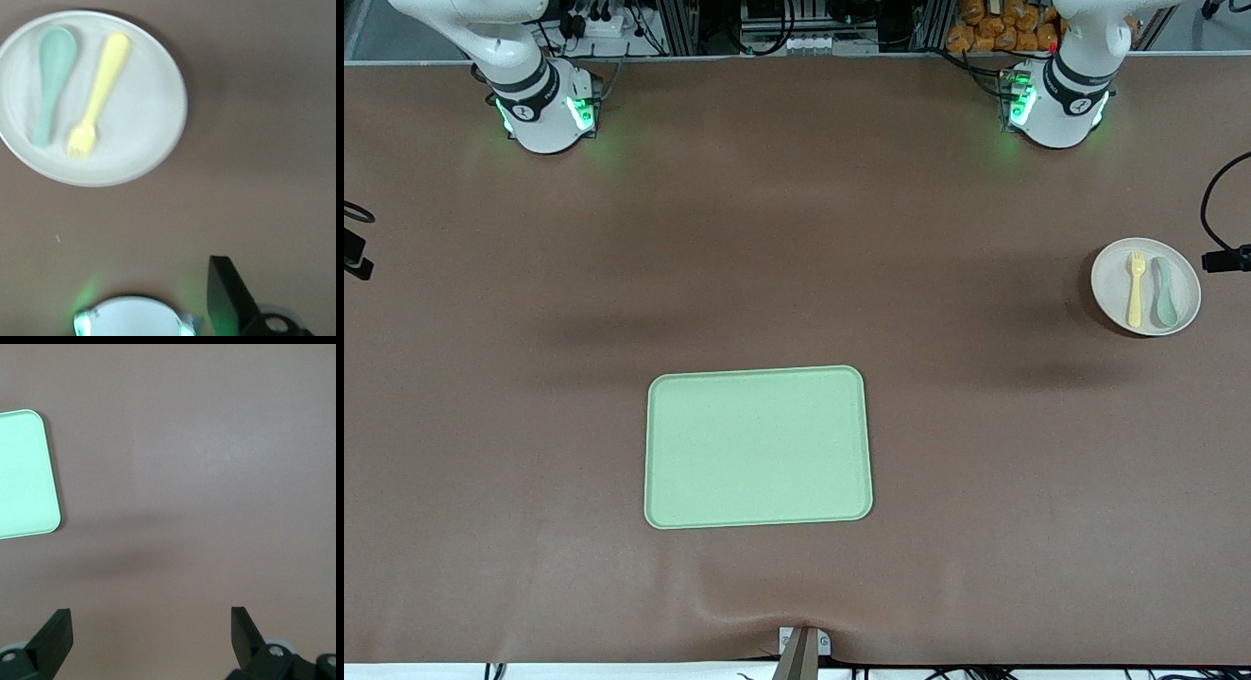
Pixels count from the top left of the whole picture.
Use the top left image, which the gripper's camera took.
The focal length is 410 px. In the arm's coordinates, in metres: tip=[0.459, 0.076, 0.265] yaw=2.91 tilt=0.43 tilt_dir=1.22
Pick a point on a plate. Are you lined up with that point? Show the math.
Plate: pixel (143, 104)
Where the gripper would land: (117, 53)
Error right in the picture ~ 0.026 m
Error up in the picture ~ -0.058 m
Picture right, in the arm's axes = (cos(yaw), sin(yaw)) = (cos(2.91), sin(2.91)) = (-0.973, 0.230)
Picture up, in the arm's axes = (-sin(yaw), cos(yaw)) = (-0.230, -0.973)
Move = error right * picture right + error up * picture up = 0.026 * (-0.973, 0.230) + (-0.058) * (-0.230, -0.973) = (-0.012, 0.062) m
New position = tip + move = (0.459, 0.076) + (-0.012, 0.062) = (0.447, 0.138) m
Length of the move = sqrt((-0.012)**2 + 0.062**2) = 0.063 m
Lined up (within 0.02 m)? 0.063 >= 0.02, so no
